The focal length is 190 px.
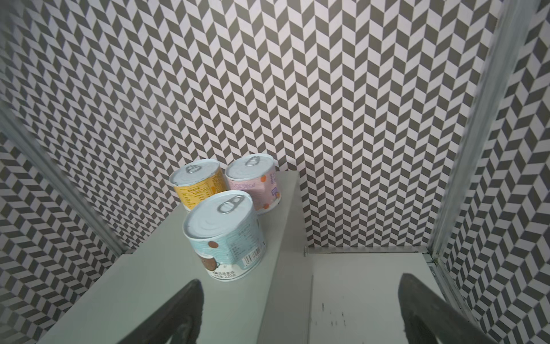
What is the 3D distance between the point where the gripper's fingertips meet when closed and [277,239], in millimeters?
147

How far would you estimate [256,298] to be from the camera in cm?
18.1

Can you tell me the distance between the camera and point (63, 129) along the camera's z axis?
1.782ft

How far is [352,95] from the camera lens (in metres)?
0.378

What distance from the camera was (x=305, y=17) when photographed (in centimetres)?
32.4

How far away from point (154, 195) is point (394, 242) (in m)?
0.765

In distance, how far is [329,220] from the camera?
56.1 cm

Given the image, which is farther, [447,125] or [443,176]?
[443,176]

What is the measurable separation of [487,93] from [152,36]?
0.655m

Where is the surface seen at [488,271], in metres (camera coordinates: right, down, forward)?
(0.421, 0.183, 0.405)

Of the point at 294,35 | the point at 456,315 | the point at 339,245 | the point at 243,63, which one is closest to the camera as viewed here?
the point at 456,315

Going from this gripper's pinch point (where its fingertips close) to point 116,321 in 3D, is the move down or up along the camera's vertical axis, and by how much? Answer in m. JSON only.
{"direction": "down", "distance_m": 0.078}

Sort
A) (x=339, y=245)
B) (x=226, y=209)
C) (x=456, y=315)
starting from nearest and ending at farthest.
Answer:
(x=456, y=315) → (x=226, y=209) → (x=339, y=245)

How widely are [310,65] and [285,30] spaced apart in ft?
0.229

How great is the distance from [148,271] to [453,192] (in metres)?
0.588

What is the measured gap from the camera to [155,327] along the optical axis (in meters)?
0.067

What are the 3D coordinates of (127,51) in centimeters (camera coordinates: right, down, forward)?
(-35.9, -26.3, 41.9)

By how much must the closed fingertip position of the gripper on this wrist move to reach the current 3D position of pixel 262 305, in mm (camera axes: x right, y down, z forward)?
(-25, 58, 81)

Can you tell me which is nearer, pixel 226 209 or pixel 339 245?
pixel 226 209

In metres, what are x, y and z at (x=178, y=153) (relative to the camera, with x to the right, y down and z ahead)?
(-0.314, -0.068, 0.534)

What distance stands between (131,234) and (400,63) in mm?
971

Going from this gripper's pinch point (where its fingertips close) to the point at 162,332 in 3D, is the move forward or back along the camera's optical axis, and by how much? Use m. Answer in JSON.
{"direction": "back", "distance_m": 0.025}

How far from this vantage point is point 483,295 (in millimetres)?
426

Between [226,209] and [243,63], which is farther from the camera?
[243,63]

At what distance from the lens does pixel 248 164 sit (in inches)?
10.77

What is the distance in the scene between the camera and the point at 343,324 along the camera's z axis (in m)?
0.424

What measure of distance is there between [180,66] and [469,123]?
0.609 m
